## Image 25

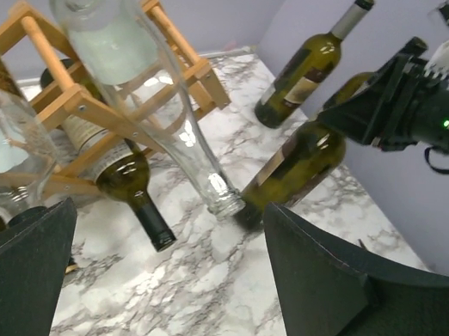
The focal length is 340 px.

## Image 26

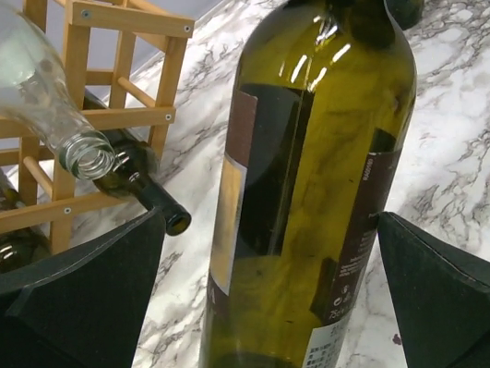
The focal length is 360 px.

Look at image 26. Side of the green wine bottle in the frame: left.
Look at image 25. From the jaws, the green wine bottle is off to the right as seen in the photo.
